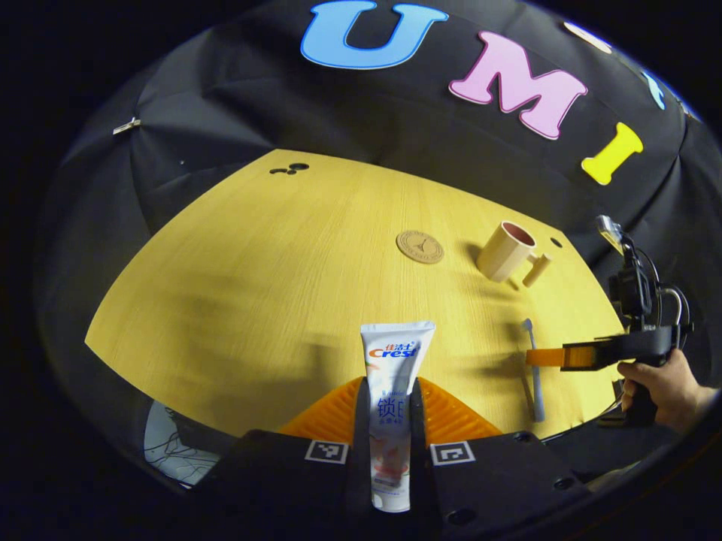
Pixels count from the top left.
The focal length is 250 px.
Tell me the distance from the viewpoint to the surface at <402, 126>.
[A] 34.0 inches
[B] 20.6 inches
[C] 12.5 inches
B
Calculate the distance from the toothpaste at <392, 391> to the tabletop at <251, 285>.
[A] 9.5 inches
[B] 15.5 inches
A
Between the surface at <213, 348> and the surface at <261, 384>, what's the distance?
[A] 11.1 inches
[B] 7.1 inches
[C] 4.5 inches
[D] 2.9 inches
D
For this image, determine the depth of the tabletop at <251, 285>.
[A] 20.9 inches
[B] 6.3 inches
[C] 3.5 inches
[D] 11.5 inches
D
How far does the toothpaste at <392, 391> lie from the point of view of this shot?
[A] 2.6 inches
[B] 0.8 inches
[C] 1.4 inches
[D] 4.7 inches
D
